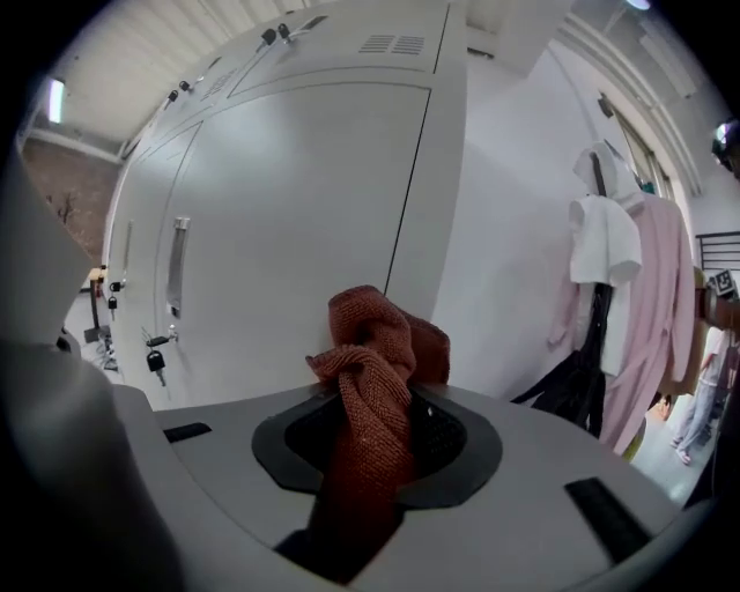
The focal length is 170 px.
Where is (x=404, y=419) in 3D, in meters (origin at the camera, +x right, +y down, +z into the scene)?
(0.014, 0.057, 0.070)

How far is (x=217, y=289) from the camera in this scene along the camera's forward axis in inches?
4.30

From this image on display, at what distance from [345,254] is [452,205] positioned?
0.065m

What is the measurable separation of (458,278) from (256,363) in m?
0.158

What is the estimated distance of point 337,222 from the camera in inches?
3.65

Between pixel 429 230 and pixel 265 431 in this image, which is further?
pixel 429 230

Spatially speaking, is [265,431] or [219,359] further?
[219,359]

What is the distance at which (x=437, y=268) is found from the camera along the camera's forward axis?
8.7cm

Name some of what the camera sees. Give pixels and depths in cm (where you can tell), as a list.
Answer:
- locker door (301, 220): 9.6 cm
- hanging clothes (649, 311)
- red cloth (375, 354): 7.7 cm

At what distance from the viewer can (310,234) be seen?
0.313ft

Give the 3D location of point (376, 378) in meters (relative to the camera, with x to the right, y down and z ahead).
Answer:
(0.001, 0.036, 0.071)

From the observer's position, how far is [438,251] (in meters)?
0.086

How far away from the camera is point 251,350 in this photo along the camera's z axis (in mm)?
106

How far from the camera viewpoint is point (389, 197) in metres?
0.088

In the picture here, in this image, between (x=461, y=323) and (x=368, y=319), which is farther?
(x=461, y=323)

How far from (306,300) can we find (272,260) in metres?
0.035

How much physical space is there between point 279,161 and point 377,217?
0.088 m

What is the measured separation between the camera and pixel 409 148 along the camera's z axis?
85mm
